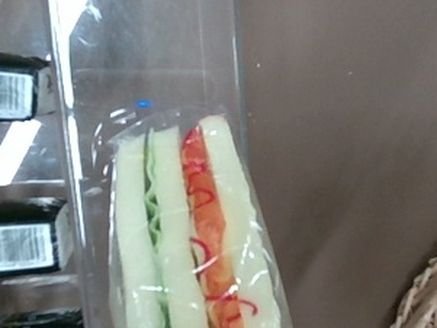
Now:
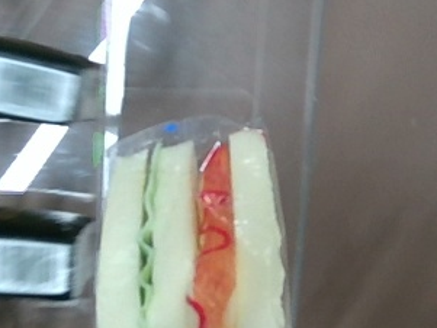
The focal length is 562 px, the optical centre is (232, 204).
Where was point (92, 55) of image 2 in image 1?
[48, 56]
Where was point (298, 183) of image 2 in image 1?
[253, 143]
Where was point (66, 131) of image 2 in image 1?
[37, 125]
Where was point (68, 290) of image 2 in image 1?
[56, 262]
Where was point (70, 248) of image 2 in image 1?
[51, 226]
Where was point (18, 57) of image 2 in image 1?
out of view
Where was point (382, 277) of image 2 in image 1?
[342, 218]
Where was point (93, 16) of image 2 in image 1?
[42, 19]
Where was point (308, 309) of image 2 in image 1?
[279, 256]
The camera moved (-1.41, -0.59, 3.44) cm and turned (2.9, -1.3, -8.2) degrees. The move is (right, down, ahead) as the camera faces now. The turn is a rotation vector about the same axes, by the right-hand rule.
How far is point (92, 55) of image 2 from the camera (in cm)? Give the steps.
Same point in image 1: (48, 56)
Lens distortion: small
Without the rotation = (48, 56) rotated by (-2.9, 1.3, 8.2) degrees = (85, 64)
Shift in y = 64 - 55 = 9 px, too small to triangulate
Estimated depth ~ 33.8 cm
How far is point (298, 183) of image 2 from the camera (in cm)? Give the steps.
Same point in image 1: (253, 143)
Lens distortion: small
Without the rotation = (253, 143) rotated by (-2.9, 1.3, 8.2) degrees = (272, 176)
Shift in x = 272 - 298 = -26 px
Pixels from centre = 272 - 232 = 40 px
Depth = (focal length * move right - pixels from centre * move ahead) / shift = (562 * (-1.41) - 40 * 3.44) / (-26) = (-792.42 - 137.6) / (-26) = -930.02 / (-26) = 35.8 cm
